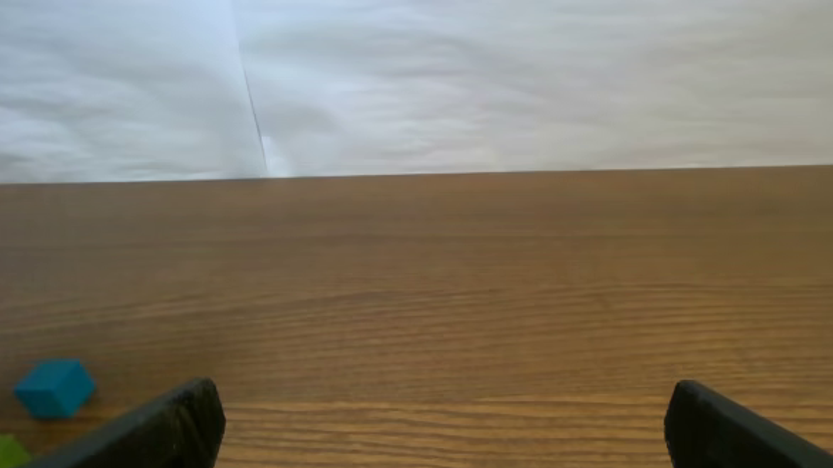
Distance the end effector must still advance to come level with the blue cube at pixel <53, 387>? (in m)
About 0.145 meters.
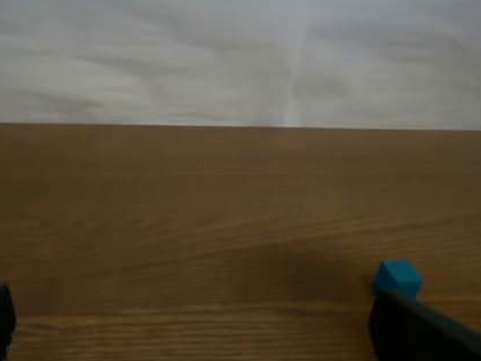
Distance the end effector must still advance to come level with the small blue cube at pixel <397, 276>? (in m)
About 0.188 meters.
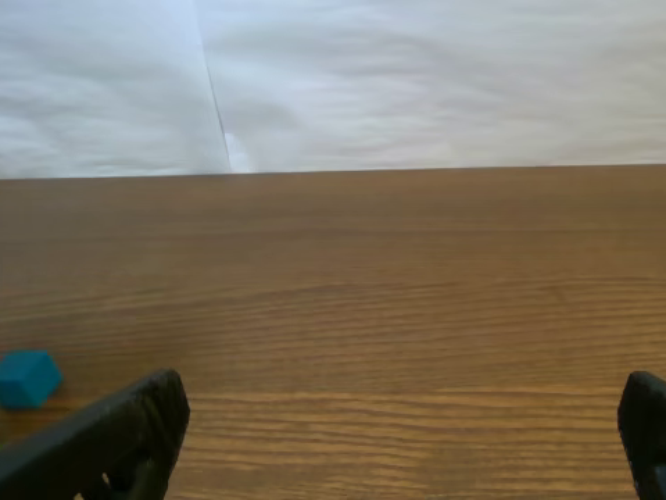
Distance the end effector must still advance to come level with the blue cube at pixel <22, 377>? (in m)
About 0.146 meters.
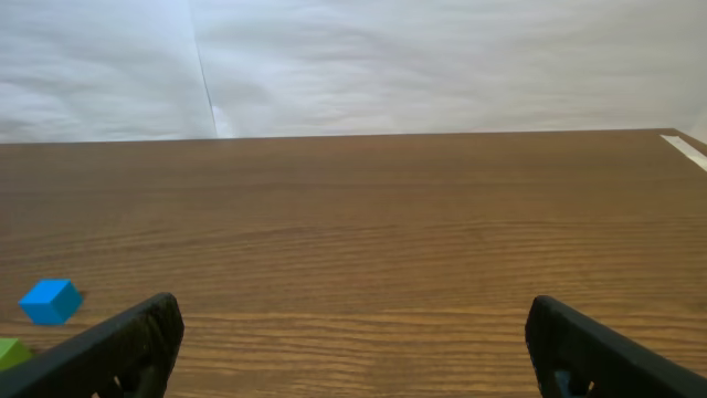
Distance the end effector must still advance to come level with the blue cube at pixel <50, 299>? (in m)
About 0.146 meters.
